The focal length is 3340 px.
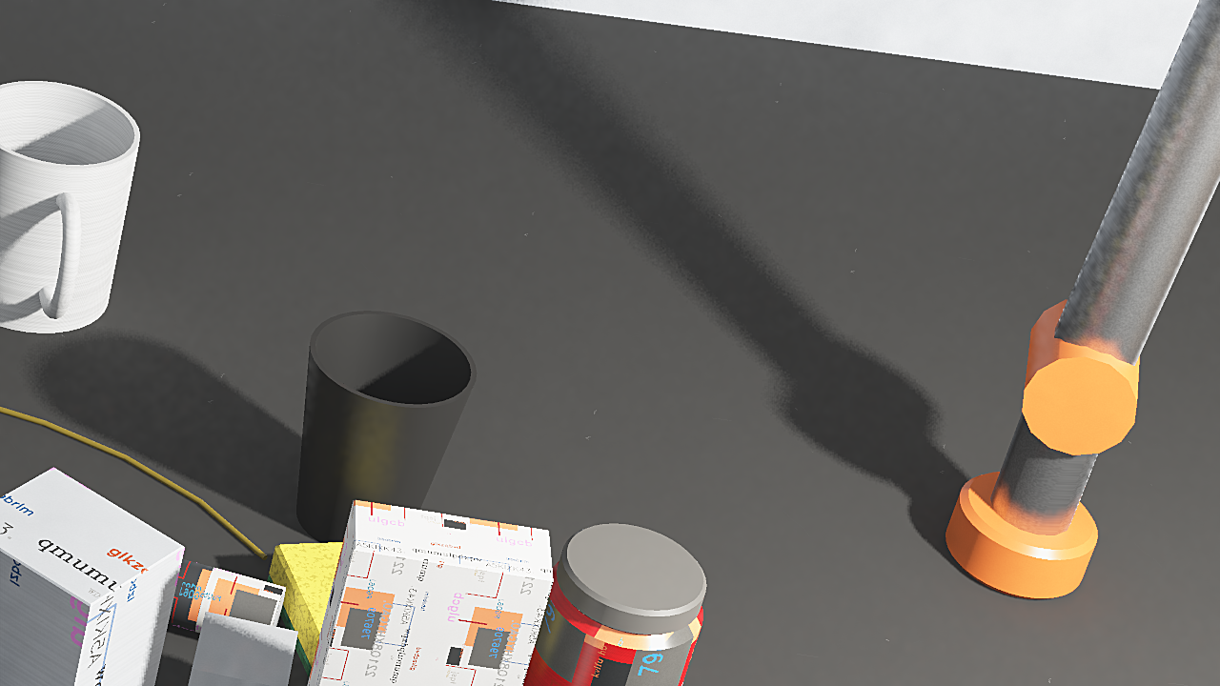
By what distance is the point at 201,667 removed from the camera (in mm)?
1561

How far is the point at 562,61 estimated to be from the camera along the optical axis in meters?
2.271

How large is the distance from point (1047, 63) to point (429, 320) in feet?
2.204

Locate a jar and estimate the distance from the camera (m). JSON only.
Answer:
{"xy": [620, 611], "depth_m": 1.577}

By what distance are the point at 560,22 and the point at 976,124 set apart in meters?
0.300

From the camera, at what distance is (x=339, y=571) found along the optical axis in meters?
1.497

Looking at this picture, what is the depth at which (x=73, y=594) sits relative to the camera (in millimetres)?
1449

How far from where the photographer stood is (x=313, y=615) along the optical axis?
5.403ft

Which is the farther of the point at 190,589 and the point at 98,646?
the point at 190,589

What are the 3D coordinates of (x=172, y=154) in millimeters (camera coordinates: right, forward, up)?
(-267, 2040, 115)

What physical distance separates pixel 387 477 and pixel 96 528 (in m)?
0.246

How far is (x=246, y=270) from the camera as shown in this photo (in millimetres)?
1950

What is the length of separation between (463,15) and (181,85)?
0.254 metres

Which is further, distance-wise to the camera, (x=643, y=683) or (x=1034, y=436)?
(x=1034, y=436)

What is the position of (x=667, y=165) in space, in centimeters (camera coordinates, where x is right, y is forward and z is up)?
(3.8, 218.3, 11.6)

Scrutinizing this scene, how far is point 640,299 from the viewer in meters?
2.031

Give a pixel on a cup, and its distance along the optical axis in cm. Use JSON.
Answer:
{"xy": [374, 431], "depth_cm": 168.8}

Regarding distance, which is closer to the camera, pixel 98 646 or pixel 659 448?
pixel 98 646

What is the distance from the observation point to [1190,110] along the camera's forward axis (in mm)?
1713
